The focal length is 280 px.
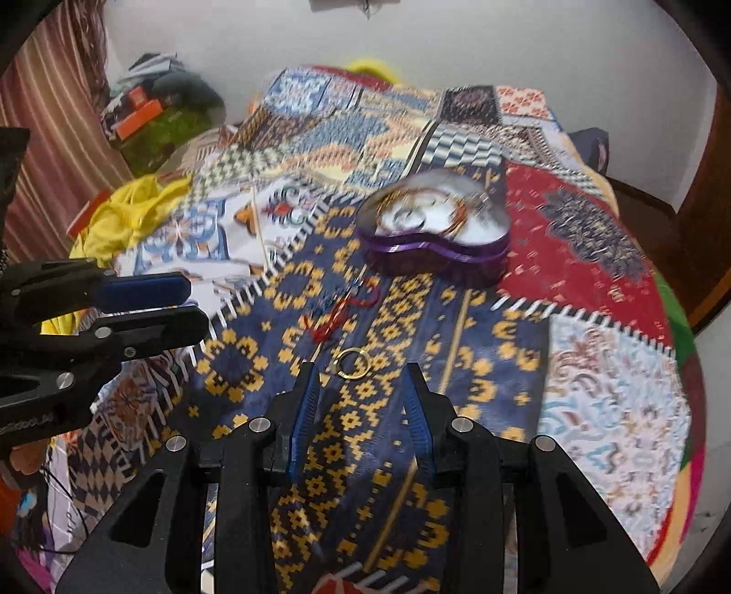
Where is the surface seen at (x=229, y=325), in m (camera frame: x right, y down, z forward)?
(-0.077, 0.014, 0.158)

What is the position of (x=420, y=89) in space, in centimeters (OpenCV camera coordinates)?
(17.1, -56.7, 58.3)

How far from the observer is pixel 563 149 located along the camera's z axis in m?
0.35

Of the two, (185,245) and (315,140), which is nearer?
(185,245)

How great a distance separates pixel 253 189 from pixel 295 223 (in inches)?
2.90

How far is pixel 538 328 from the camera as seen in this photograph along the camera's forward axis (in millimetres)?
129

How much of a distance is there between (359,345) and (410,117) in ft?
1.07

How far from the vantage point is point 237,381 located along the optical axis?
143mm

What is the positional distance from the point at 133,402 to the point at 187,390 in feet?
0.15

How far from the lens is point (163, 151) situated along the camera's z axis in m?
1.10

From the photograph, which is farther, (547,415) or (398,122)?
(398,122)

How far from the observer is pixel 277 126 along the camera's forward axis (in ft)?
1.53

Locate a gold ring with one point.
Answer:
(351, 363)

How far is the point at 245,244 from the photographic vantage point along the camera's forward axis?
0.717 feet

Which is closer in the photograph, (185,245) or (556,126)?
(185,245)

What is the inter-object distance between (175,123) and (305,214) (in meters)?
1.58

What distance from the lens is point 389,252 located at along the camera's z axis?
0.17 meters

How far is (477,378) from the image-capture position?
0.409 feet
